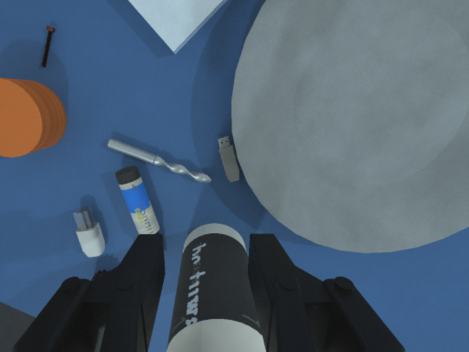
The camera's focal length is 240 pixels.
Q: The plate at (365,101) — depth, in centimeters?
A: around 16.5 centimetres
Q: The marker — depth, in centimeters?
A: around 17.6 centimetres
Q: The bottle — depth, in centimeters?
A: around 11.8 centimetres
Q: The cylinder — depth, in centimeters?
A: around 14.9 centimetres
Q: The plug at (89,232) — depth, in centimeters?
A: around 18.8 centimetres
